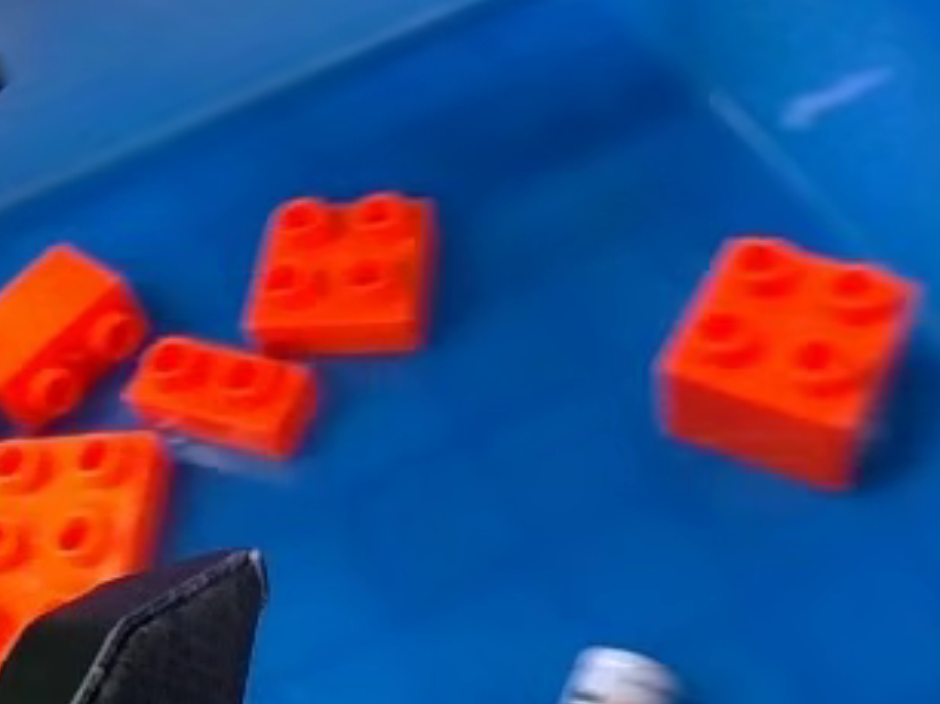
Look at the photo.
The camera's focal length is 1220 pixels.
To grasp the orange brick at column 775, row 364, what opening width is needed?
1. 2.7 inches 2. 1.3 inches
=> 2
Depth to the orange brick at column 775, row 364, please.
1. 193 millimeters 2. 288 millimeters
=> 1
